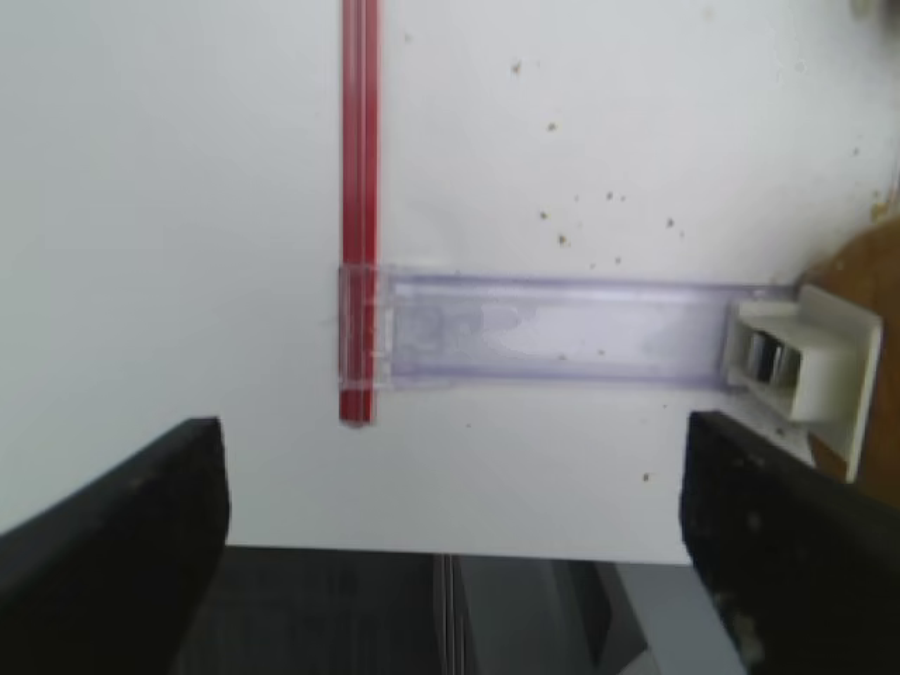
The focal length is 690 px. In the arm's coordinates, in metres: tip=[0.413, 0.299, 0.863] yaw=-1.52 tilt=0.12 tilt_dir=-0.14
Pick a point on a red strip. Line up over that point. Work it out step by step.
Red strip: pixel (360, 333)
Going straight down, the gripper lands at: (444, 313)
Gap right in the picture ≈ -0.026 m
Gap up in the picture ≈ -0.007 m
Picture right, in the arm's axes = (cos(yaw), sin(yaw)) = (cos(-1.52), sin(-1.52)) = (0.051, -0.999)
Picture up, in the arm's axes = (-sin(yaw), cos(yaw)) = (0.999, 0.051)
Move = gap right × picture right + gap up × picture up = -0.026 × (0.051, -0.999) + (-0.007) × (0.999, 0.051) = (-0.008, 0.026) m
New position = tip + move = (0.413, 0.299) + (-0.008, 0.026) = (0.405, 0.325) m
Length of the move = √((-0.008)² + 0.026²) = 0.027 m
Lined up before the move (within 0.02 m)? 0.027 ≥ 0.02, so no
